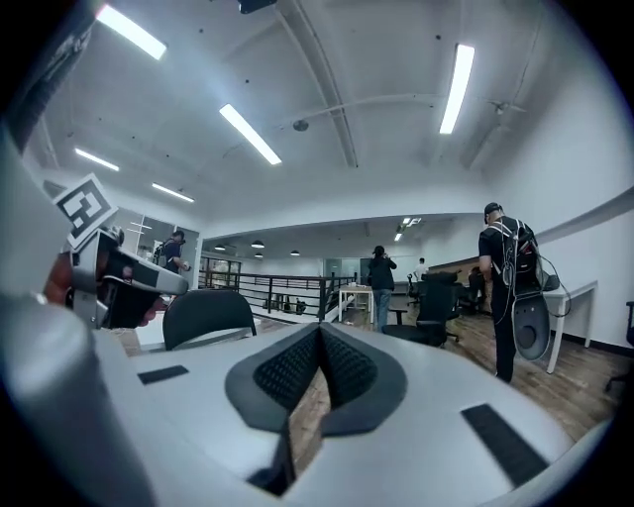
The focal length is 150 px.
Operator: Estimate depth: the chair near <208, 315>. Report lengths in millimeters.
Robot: 558 millimeters
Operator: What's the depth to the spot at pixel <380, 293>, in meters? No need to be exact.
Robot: 2.53 meters
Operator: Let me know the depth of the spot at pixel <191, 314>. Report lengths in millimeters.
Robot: 494 millimeters
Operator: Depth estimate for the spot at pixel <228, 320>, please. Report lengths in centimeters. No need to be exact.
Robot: 64 centimeters
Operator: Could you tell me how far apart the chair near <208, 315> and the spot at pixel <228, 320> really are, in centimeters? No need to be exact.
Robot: 11 centimeters
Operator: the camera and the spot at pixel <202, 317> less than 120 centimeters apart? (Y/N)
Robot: Y
